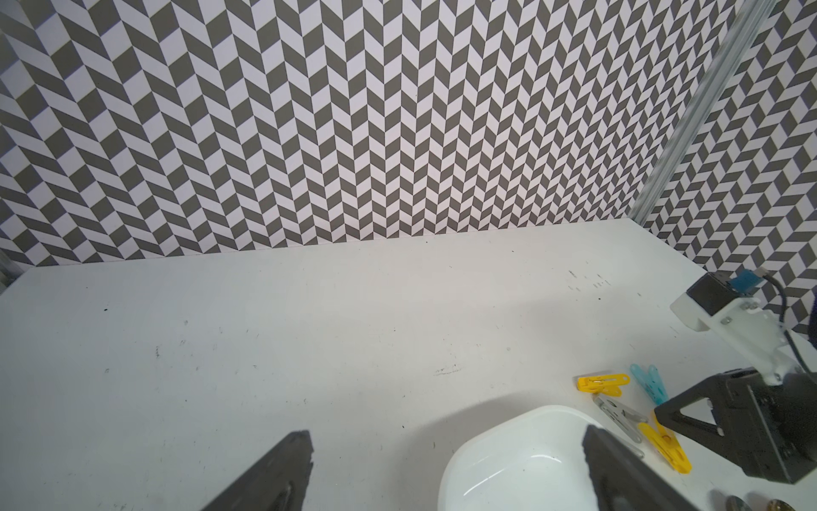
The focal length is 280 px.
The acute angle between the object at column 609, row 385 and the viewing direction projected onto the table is 89°.
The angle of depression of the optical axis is 36°.
